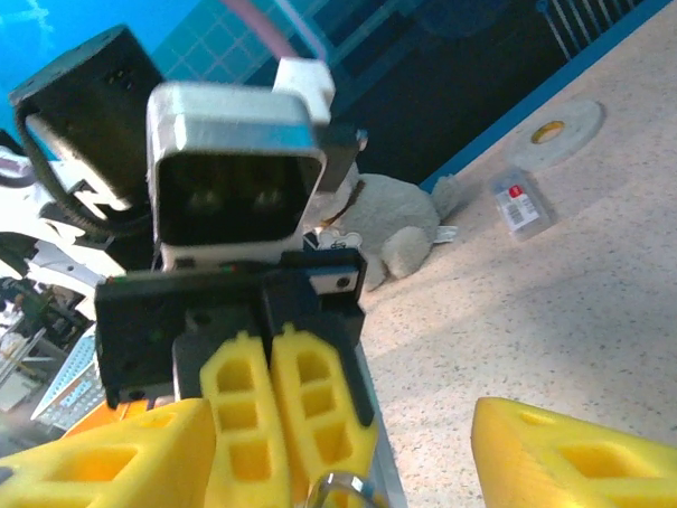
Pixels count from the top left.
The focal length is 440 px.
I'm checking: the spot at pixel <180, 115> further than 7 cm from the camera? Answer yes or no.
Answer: Yes.
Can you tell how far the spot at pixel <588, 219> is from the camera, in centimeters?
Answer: Around 42 cm.
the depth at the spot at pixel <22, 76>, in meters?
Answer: Around 0.59 m.
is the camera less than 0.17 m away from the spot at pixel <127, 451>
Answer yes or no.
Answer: Yes.
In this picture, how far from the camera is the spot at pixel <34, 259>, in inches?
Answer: Around 16 in.
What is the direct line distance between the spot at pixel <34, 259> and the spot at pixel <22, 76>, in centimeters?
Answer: Around 34 cm.
